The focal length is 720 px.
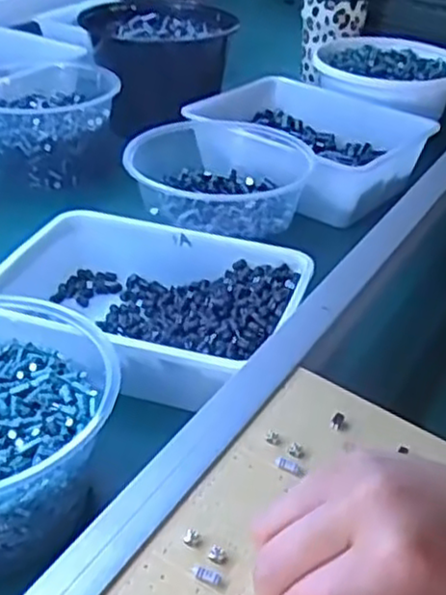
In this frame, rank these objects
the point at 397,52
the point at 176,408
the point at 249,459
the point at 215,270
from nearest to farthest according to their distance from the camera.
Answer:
the point at 249,459
the point at 176,408
the point at 215,270
the point at 397,52

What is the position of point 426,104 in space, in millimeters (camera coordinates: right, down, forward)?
(214, -201, 769)

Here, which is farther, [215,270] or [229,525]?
[215,270]

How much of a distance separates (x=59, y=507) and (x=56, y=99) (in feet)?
1.673

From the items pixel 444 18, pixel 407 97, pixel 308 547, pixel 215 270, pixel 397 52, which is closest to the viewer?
pixel 308 547

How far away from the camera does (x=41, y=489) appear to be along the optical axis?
32.4 centimetres

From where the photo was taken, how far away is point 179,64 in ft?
2.576

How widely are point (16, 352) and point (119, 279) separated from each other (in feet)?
0.570

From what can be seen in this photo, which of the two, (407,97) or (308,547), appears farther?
(407,97)

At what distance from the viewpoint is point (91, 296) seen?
550 mm

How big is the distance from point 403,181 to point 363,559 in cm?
52.7

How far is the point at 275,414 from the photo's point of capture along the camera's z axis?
347mm

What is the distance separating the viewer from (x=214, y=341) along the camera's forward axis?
0.444 meters

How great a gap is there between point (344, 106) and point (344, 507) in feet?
1.954

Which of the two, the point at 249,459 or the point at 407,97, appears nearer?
the point at 249,459

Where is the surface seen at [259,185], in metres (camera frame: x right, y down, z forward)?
(0.032, -0.095, 0.630)

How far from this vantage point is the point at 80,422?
0.354 m

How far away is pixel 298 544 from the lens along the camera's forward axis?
22.6cm

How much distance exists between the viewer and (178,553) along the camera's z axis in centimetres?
27.9

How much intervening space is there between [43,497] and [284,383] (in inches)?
5.08

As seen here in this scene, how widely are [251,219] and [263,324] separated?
147 mm

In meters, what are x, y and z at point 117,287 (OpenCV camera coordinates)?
(-0.081, -0.006, 0.559)

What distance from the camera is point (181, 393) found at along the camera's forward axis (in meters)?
0.443
